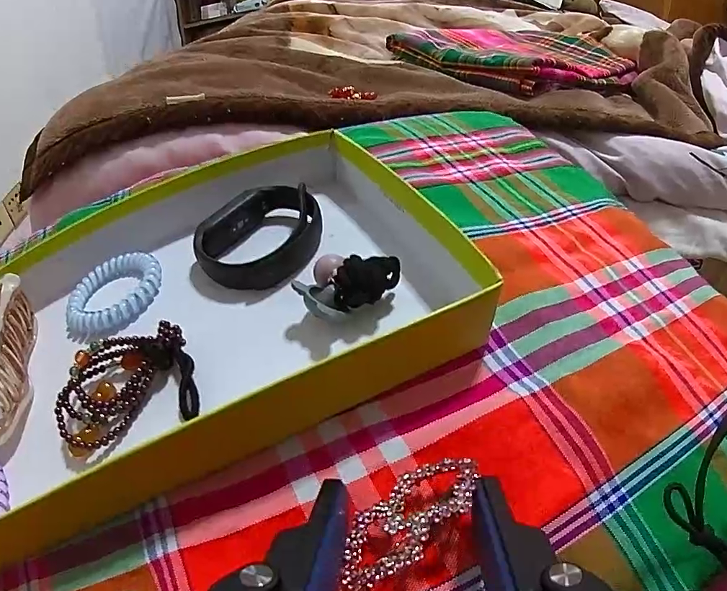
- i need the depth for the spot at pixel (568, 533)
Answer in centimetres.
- 11.2 cm
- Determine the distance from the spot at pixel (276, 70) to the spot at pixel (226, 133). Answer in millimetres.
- 152 mm
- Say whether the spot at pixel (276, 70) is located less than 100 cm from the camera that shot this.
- yes
